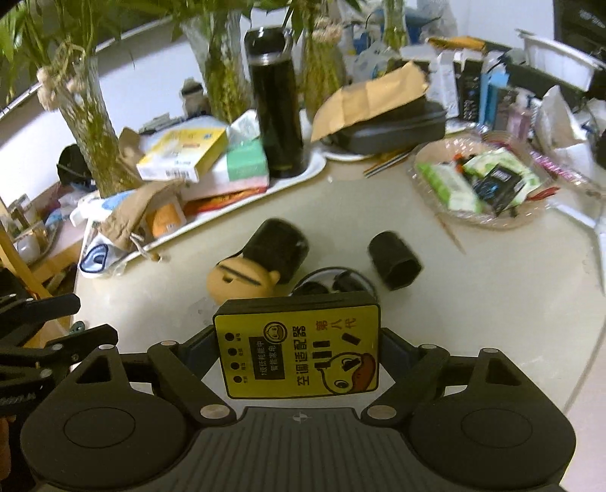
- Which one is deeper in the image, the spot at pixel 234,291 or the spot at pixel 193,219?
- The spot at pixel 193,219
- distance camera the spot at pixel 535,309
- About 227 mm
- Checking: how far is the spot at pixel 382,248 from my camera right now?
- About 270 mm
